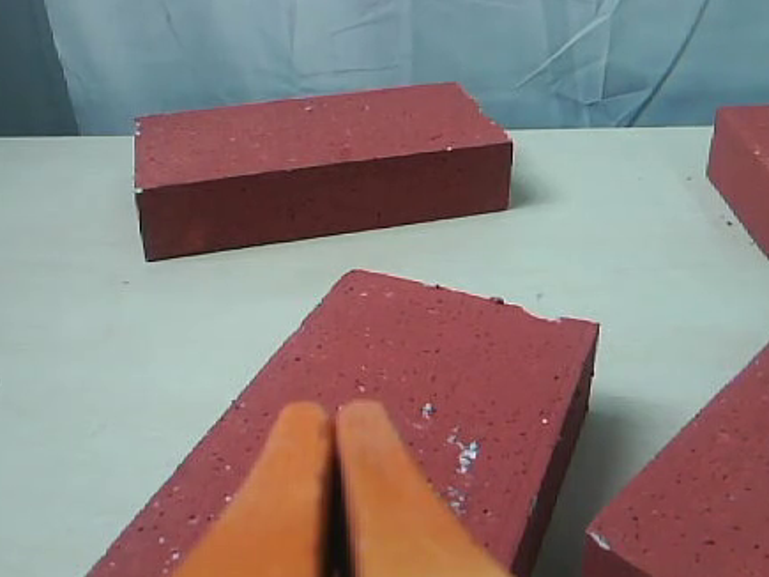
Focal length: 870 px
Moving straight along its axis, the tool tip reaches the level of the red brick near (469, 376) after 211 millimeters.
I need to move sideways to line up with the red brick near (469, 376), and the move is 57 millimeters to the right.
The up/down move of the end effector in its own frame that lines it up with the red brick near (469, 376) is 104 millimeters down.
